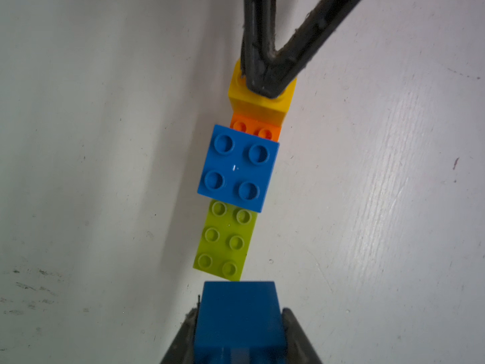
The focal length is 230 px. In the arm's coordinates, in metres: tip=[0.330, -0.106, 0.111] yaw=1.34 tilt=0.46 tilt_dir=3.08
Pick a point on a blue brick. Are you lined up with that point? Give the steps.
Blue brick: at (239, 328)
Spot straight below the gripper: (241, 320)
Gap right in the picture ≈ 0.001 m
Gap up in the picture ≈ 0.006 m, after correcting for the viewing angle (in raw pixels, the point is below the landing spot)
Picture right, in the arm's axes = (cos(yaw), sin(yaw)) = (cos(1.34), sin(1.34)) = (0.229, 0.973)
Picture up, in the arm's axes = (-sin(yaw), cos(yaw)) = (-0.973, 0.229)
Move = gap right · picture right + gap up · picture up = 0.001 · (0.229, 0.973) + 0.006 · (-0.973, 0.229) = (-0.006, 0.002) m
Target = tip + move = (0.330, -0.106) + (-0.006, 0.002) = (0.324, -0.104) m
Distance to move = √((-0.006)² + 0.002²) = 0.006 m
Lined up (within 0.02 m)? 0.006 < 0.02, so yes
